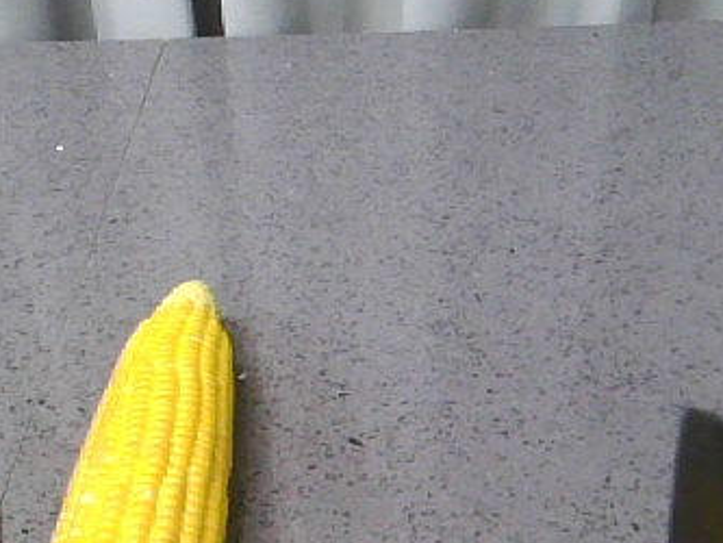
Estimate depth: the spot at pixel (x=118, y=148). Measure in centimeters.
56.6 cm
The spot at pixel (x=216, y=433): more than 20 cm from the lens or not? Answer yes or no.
Yes
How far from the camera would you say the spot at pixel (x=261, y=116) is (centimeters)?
59.3 cm
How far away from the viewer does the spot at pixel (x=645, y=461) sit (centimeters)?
38.2 cm
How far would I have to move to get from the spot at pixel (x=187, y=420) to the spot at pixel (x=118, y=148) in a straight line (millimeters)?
262 mm
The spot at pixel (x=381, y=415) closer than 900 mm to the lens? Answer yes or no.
Yes
